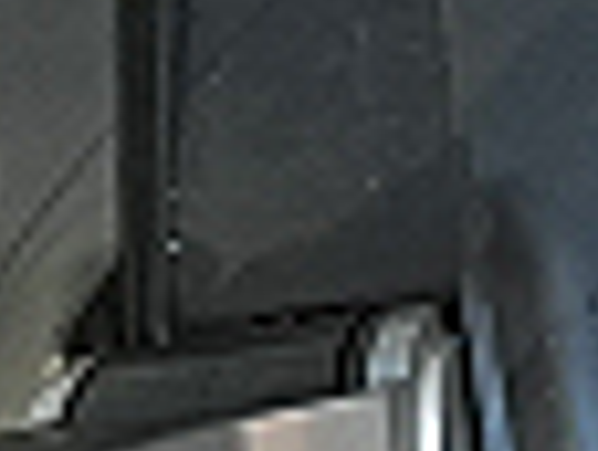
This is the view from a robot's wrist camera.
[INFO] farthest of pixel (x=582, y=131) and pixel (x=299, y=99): Pixel (x=299, y=99).
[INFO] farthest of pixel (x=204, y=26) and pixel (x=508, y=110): Pixel (x=204, y=26).
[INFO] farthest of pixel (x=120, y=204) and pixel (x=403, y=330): Pixel (x=120, y=204).
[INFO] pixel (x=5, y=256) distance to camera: 52.5 cm.
